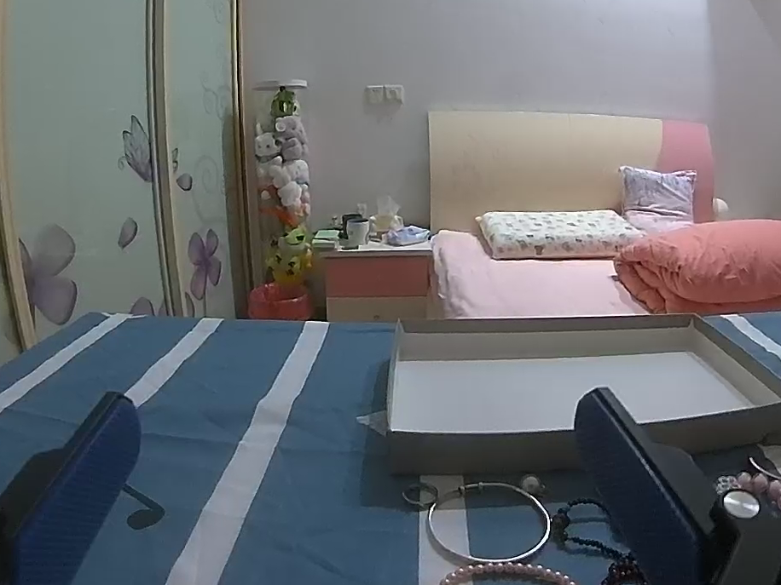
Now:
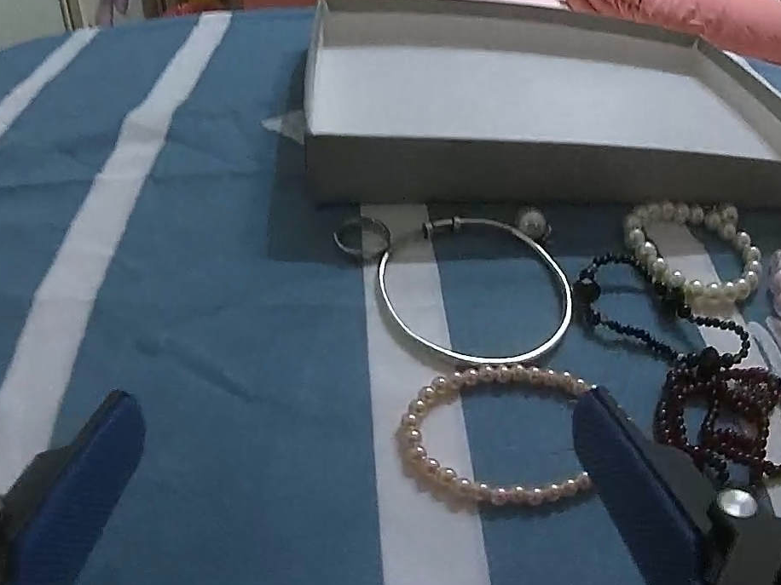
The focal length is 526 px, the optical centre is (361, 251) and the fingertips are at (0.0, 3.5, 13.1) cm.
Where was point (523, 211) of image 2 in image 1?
[524, 477]
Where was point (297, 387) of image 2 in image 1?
[376, 573]
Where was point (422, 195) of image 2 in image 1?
[461, 468]
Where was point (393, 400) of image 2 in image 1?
[431, 580]
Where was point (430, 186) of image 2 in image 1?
[468, 461]
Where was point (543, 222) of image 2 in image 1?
[538, 483]
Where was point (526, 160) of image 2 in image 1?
[534, 443]
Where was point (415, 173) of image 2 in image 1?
[458, 454]
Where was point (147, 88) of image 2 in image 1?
[269, 383]
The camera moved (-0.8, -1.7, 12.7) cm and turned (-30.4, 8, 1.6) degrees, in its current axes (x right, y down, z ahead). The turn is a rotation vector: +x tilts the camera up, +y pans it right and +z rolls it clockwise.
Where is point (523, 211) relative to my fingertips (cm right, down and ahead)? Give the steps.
In image 1: (524, 477)
Lens distortion: too large to triangulate
Depth ≈ 20.5 cm
Right of the camera ≈ 6.5 cm
Down from the camera ≈ -1.6 cm
Offset = (right, down, depth) - fingertips = (6.5, -1.6, 20.5) - (0.0, 3.5, 13.1) = (6.5, -5.1, 7.4) cm
Between the fingers? no
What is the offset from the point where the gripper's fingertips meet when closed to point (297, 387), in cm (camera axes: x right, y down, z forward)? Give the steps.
In image 1: (376, 573)
Lens distortion: too large to triangulate
Depth ≈ 15.6 cm
Right of the camera ≈ -2.0 cm
Down from the camera ≈ 4.2 cm
Offset = (right, down, depth) - fingertips = (-2.0, 4.2, 15.6) - (0.0, 3.5, 13.1) = (-2.0, 0.7, 2.5) cm
Between the fingers? no
